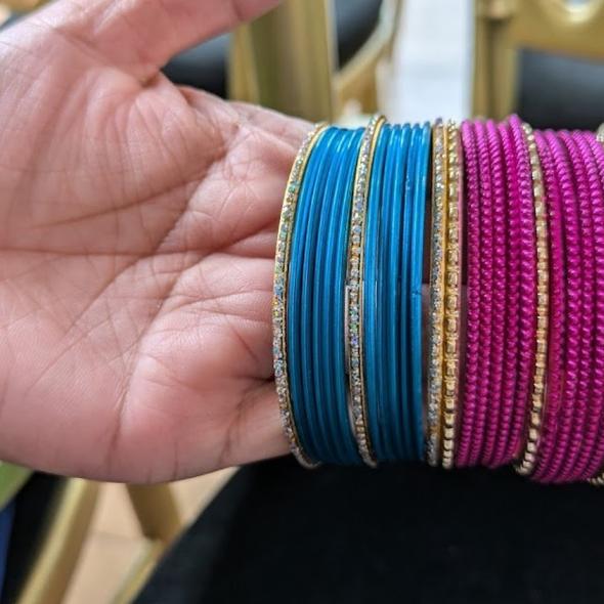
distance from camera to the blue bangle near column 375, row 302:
9.1 in.
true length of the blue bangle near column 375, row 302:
2.5 in.
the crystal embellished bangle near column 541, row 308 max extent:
2.6 in.
